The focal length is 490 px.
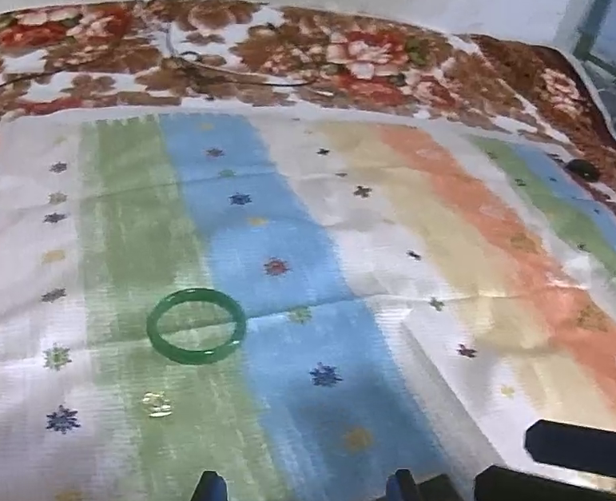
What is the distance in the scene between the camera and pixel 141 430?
284mm

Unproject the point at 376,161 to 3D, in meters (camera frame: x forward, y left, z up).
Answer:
(0.657, -0.091, 0.123)

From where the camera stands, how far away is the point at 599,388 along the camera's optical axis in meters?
0.40

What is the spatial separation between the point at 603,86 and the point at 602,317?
1025mm

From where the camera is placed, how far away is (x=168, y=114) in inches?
25.64

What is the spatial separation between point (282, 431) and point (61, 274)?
0.742ft

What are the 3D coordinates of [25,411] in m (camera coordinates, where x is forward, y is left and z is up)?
(0.271, 0.187, -0.095)

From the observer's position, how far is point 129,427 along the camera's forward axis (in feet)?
0.93

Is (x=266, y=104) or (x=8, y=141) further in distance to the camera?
(x=266, y=104)

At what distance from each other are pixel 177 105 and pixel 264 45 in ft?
1.02

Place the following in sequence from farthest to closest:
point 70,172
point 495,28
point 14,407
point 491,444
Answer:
point 495,28, point 70,172, point 491,444, point 14,407

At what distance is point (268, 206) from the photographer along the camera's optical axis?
507mm

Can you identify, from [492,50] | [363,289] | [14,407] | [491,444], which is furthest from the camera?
[492,50]

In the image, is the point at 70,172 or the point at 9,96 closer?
the point at 70,172

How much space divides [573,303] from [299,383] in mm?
351

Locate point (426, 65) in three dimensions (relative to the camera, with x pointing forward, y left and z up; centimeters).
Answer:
(100.7, -25.2, 41.7)

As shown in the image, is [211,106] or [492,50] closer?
[211,106]

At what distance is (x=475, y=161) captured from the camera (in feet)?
2.48

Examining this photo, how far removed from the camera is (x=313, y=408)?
1.068ft

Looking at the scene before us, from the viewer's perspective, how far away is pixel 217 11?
3.049 feet

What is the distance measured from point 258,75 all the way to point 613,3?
1162 millimetres

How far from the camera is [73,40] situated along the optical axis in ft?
2.66

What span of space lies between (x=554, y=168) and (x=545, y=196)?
182mm
